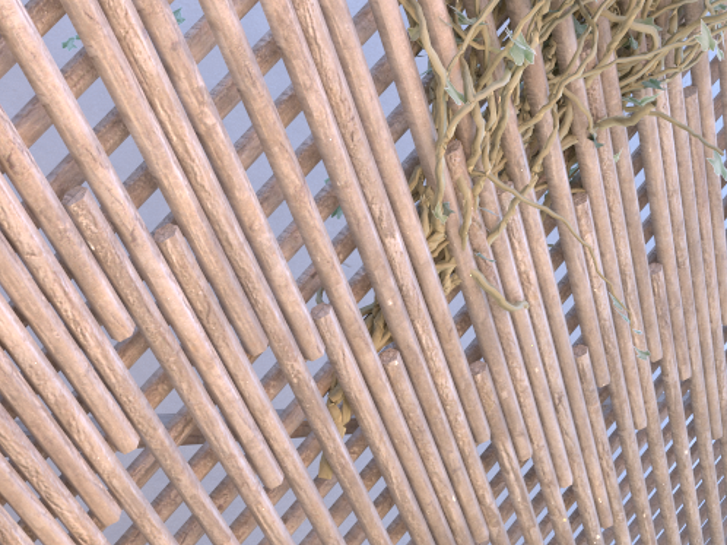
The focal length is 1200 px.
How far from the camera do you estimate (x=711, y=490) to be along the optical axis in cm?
294

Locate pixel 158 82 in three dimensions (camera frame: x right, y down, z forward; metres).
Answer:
(-0.24, -0.21, 1.48)

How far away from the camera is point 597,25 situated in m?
2.10

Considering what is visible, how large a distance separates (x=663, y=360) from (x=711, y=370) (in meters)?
0.20

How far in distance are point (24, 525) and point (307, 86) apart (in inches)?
26.1

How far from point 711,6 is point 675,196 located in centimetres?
37

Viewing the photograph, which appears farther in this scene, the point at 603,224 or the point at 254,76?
the point at 603,224

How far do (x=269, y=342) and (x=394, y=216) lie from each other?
279 millimetres

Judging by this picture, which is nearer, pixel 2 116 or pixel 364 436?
pixel 2 116

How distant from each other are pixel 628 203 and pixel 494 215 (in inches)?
15.4

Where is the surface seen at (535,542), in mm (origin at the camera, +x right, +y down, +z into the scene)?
(345, 525, 2396)

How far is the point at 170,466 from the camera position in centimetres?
162

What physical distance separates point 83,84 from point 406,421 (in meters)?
0.80

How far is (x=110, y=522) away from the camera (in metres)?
1.55

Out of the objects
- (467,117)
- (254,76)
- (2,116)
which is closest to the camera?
(2,116)

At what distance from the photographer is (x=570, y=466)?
2419 mm

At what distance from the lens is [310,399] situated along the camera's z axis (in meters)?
1.80

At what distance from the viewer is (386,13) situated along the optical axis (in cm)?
174

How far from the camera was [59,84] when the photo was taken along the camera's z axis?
138 centimetres

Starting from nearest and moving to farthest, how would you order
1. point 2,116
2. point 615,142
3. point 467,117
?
point 2,116, point 467,117, point 615,142

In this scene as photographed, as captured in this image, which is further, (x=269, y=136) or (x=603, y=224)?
(x=603, y=224)

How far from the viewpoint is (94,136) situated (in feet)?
4.69

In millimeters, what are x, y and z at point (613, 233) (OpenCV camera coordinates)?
(436, -52, 2314)
